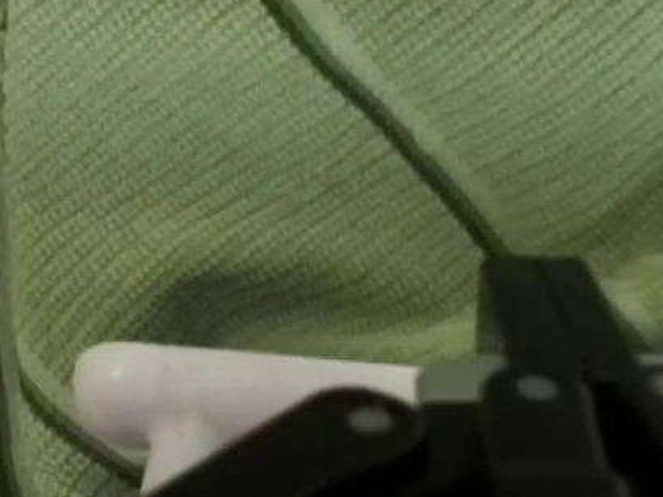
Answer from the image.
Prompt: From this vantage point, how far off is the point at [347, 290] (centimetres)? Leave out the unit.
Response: 23.2

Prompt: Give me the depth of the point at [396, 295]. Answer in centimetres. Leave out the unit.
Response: 23.3

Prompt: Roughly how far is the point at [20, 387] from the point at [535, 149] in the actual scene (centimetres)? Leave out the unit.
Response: 11.1

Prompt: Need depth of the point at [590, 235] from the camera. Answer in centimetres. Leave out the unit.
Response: 23.5

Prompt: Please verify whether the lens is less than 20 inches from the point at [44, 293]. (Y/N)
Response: Y

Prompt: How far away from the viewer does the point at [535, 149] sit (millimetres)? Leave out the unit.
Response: 227

